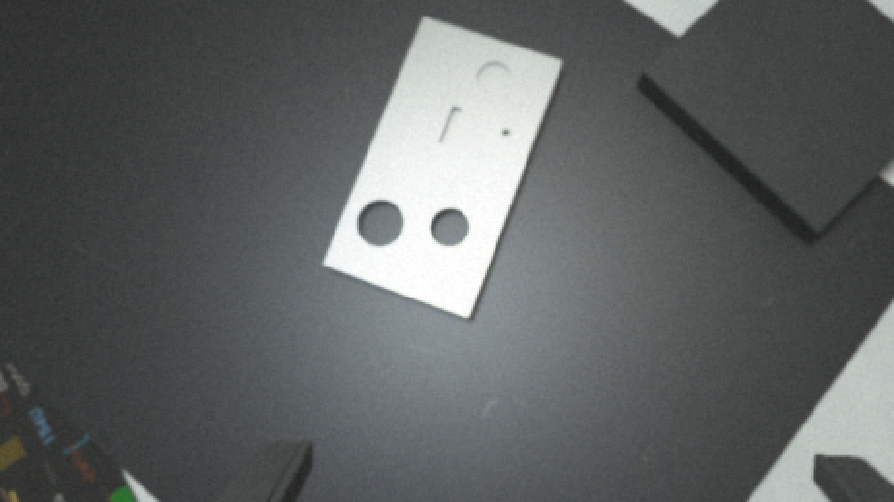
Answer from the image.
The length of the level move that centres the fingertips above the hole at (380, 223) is 5.3 inches.
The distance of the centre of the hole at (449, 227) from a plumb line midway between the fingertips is 4.3 inches.
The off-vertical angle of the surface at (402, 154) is 90 deg.
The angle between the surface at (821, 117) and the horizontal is 0 deg.
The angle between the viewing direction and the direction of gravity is 11 deg.
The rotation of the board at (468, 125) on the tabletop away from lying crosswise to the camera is 69 deg.
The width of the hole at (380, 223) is 1.1 inches.
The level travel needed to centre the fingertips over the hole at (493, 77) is 7.3 inches.
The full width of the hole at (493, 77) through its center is 0.8 inches.
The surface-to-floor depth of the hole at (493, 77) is 0.2 inches.
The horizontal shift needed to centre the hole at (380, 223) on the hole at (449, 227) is 1.5 inches.
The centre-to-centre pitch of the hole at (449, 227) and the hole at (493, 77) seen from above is 3.6 inches.
